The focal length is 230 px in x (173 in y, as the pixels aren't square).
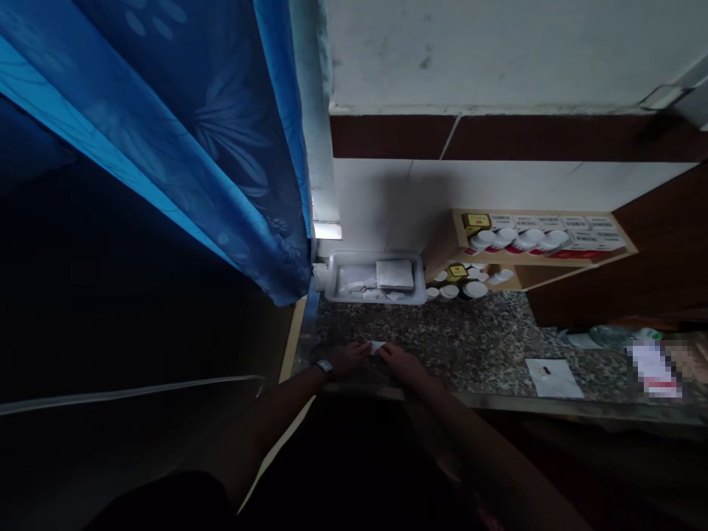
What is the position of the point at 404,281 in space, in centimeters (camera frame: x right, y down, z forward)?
(14.1, 6.0, 66.5)

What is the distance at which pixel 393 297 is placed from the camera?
0.67m

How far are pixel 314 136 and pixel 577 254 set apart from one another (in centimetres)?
57.6

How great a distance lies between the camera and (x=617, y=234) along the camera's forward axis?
1.439 ft

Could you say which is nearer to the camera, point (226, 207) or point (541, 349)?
point (226, 207)

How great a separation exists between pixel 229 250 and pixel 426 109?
45.3 cm

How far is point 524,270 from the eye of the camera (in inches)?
27.52

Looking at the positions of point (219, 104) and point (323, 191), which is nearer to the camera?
point (219, 104)

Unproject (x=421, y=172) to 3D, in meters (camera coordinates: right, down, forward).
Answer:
(0.109, -0.203, 0.387)

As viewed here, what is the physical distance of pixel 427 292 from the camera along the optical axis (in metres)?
0.62

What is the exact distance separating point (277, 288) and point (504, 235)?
63.3 cm

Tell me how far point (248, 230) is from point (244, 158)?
0.880ft

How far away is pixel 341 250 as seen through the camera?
2.253 feet

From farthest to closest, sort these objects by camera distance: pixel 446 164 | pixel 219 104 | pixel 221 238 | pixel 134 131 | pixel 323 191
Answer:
pixel 323 191 > pixel 221 238 > pixel 446 164 > pixel 134 131 > pixel 219 104

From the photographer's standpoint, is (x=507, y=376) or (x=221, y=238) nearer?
(x=221, y=238)

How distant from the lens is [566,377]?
580mm

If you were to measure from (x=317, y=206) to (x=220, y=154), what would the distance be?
0.39 m

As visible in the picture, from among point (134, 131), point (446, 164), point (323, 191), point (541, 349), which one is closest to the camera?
point (134, 131)

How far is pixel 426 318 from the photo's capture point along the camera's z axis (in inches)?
25.56

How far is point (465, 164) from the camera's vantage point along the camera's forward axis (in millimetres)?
370

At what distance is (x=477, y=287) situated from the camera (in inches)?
23.90

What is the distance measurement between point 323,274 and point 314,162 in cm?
38.3

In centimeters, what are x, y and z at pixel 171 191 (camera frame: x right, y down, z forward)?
(-25.7, -13.8, 31.6)
